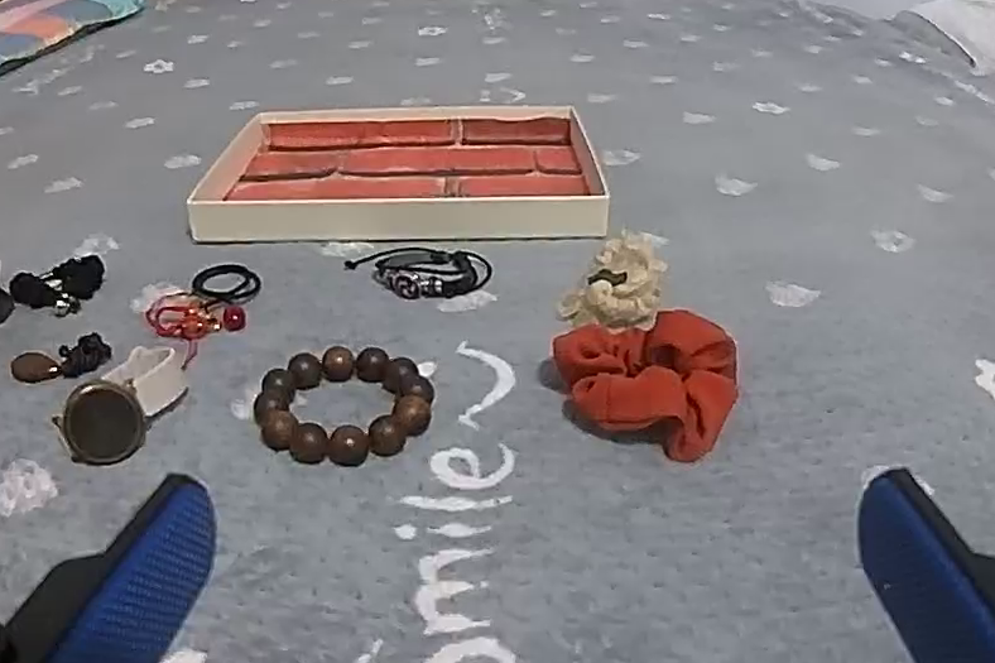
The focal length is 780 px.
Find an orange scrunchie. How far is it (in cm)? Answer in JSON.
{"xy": [667, 373], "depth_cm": 37.2}
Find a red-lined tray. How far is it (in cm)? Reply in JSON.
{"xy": [365, 173], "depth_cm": 70.7}
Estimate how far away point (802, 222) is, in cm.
62.9
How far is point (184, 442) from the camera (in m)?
0.360
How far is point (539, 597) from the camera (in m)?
0.288
